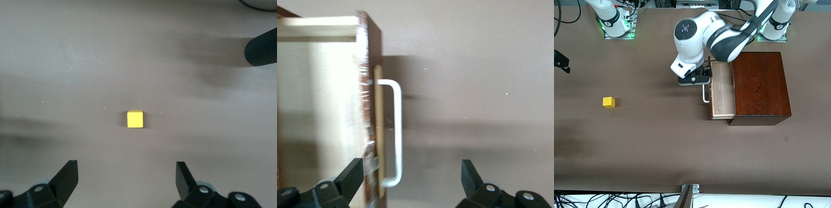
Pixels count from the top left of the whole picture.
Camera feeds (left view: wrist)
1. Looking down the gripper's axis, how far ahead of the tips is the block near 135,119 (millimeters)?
373
